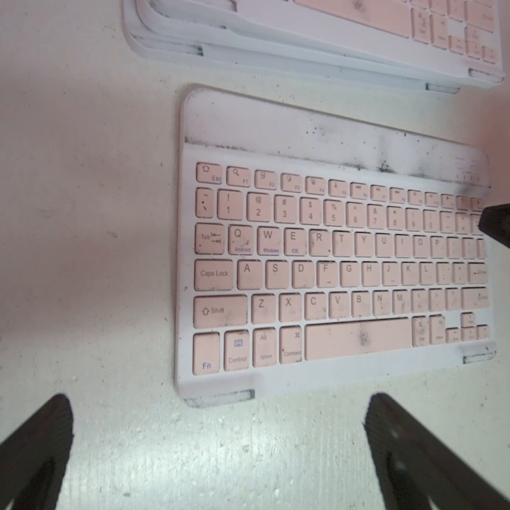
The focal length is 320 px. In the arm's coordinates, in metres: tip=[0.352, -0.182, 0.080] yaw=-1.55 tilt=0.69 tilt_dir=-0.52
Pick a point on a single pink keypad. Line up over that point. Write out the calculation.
Single pink keypad: pixel (334, 268)
Where the gripper would land: (165, 357)
Error right in the picture ~ 0.103 m
Error up in the picture ~ 0.040 m
Picture right, in the arm's axes = (cos(yaw), sin(yaw)) = (cos(-1.55), sin(-1.55)) = (0.021, -1.000)
Picture up, in the arm's axes = (-sin(yaw), cos(yaw)) = (1.000, 0.021)
Move = error right * picture right + error up * picture up = 0.103 * (0.021, -1.000) + 0.040 * (1.000, 0.021) = (0.042, -0.102) m
New position = tip + move = (0.352, -0.182) + (0.042, -0.102) = (0.394, -0.284) m
Distance to move = sqrt(0.042**2 + (-0.102)**2) = 0.110 m
Already lined up (within 0.02 m)? 0.110 >= 0.02, so no
